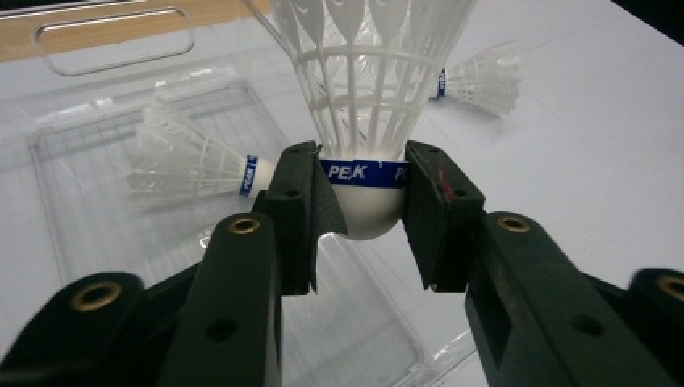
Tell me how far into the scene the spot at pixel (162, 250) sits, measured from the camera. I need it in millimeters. 203 mm
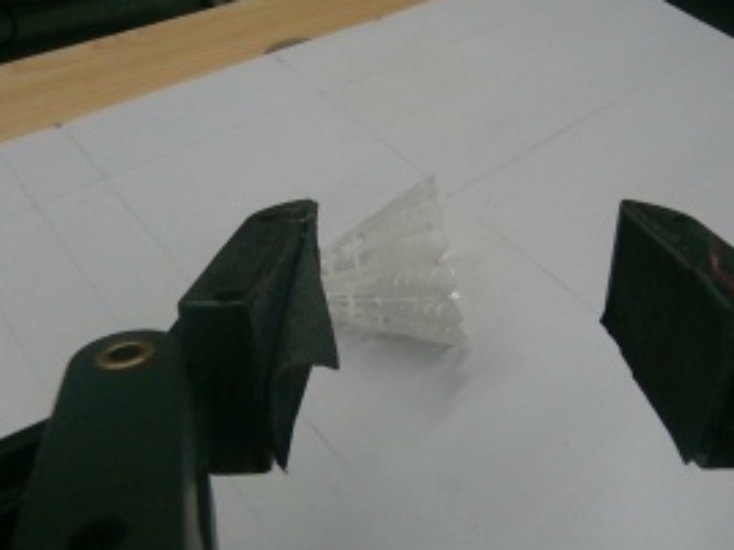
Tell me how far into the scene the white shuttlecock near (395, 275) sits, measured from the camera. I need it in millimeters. 194 mm
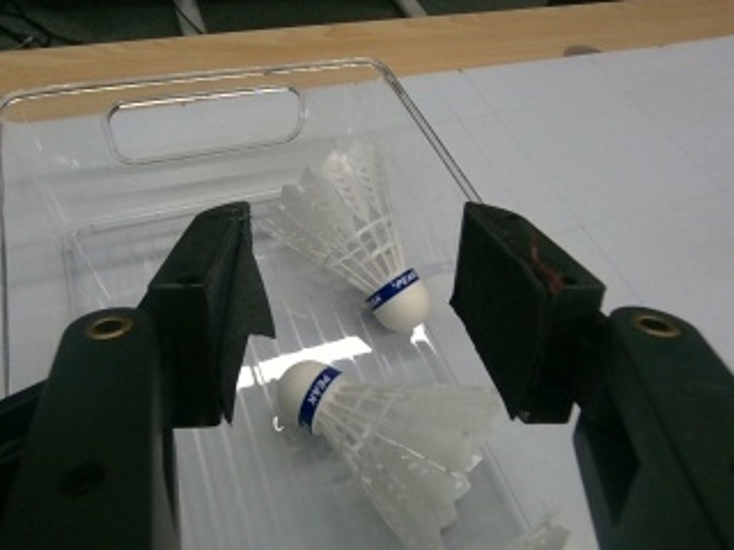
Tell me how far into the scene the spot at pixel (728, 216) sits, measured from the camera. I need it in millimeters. 332 mm
